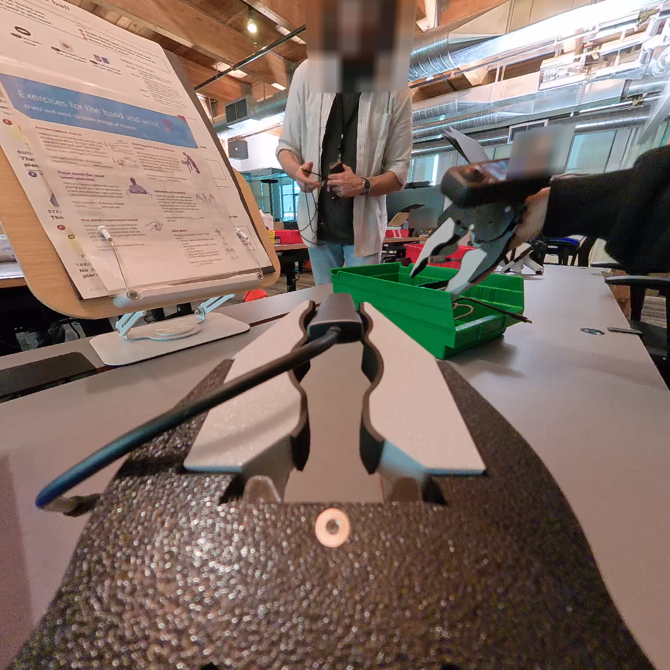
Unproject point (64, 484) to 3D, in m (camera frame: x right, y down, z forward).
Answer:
(-0.060, 0.033, 0.063)

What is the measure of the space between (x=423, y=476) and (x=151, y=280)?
39.7 centimetres

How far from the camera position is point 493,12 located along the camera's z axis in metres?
2.659

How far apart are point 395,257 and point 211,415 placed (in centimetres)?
468.9

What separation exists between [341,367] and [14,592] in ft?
1.026

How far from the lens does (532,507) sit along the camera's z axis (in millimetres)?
57

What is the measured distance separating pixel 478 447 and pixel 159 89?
663mm

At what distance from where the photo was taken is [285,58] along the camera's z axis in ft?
14.934

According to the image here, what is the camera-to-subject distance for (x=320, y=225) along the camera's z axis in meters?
1.353

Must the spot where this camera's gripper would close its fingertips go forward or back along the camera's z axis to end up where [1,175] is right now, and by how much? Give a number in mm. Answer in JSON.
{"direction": "forward", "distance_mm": 138}

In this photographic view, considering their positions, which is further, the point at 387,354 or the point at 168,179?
the point at 168,179

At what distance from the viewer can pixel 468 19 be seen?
2.730 meters

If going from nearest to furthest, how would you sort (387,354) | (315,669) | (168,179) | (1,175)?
(315,669)
(387,354)
(1,175)
(168,179)

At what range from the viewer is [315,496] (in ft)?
0.668

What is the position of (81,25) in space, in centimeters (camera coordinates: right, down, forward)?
(-36.5, -44.6, 40.5)

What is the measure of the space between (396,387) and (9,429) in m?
0.387

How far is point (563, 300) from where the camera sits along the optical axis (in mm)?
749

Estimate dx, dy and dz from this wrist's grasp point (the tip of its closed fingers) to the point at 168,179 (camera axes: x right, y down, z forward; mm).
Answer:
(-249, -218, 267)

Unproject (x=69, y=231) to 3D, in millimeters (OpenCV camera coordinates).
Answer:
(-301, -118, 319)

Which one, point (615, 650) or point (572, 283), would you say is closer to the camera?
point (615, 650)

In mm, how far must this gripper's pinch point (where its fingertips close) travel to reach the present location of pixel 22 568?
231

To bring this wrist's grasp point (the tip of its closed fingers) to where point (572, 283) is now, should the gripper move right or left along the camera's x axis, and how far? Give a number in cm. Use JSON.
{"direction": "right", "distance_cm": 83.2}

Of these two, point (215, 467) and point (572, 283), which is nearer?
point (215, 467)

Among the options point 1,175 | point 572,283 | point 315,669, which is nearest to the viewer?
point 315,669

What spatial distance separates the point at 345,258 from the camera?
1.463 metres

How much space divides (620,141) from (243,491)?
25.842 feet

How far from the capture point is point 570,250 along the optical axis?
2.919m
